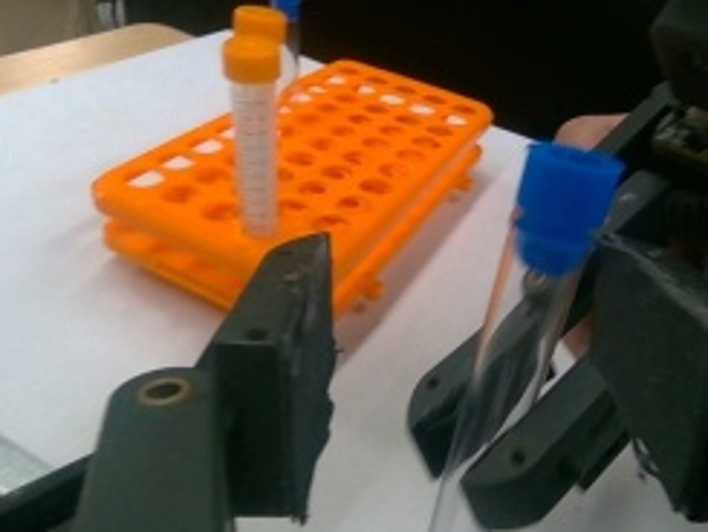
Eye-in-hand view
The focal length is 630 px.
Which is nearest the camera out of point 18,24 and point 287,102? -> Point 287,102.
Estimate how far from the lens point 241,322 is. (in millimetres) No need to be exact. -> 81 millimetres.
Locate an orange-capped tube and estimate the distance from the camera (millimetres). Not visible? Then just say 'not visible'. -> 255,114, 239 millimetres
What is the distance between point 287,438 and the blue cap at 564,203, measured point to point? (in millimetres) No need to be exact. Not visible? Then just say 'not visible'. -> 58 millimetres.
